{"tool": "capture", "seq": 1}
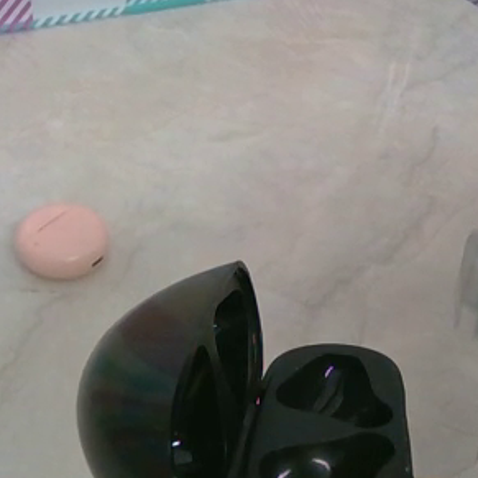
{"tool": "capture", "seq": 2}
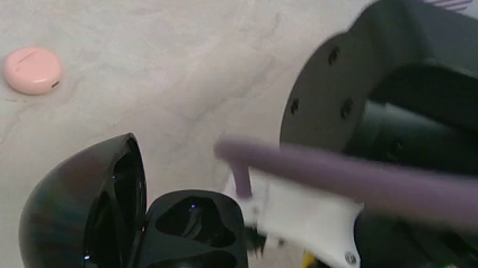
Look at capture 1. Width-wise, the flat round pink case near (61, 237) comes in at 49 mm.
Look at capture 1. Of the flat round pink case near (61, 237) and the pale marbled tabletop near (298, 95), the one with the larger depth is the pale marbled tabletop.
